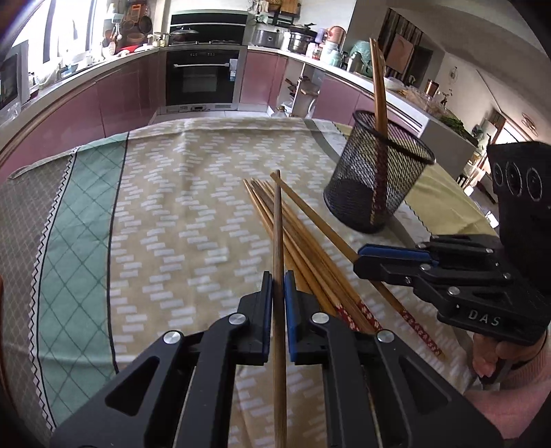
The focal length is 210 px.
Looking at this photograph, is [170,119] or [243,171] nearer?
[243,171]

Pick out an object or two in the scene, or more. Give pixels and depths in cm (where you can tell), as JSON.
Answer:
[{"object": "cloth", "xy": [172, 207], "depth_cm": 17.3}, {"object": "black mesh cup", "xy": [375, 179]}]

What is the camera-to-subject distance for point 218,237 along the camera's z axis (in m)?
0.164

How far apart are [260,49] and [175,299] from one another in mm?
2372

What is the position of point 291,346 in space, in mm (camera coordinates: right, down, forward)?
(5, 46, 69)

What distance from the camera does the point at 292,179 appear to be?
234 mm

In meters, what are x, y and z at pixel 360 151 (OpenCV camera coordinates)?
(0.071, -0.061, 0.163)

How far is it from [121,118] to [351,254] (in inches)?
55.06

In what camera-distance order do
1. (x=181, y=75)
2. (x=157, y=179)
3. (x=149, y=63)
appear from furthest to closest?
(x=181, y=75)
(x=149, y=63)
(x=157, y=179)

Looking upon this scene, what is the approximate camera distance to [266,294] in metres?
0.098

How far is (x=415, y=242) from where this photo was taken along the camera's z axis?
20.8 centimetres

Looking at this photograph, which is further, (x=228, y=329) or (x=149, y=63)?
(x=149, y=63)

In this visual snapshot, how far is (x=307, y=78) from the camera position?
4.521 feet

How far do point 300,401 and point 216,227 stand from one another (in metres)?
0.145

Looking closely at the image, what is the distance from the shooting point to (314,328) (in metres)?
0.075

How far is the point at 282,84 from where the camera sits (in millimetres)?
1786

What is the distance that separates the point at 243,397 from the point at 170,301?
77mm

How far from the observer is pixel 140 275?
5.00 inches
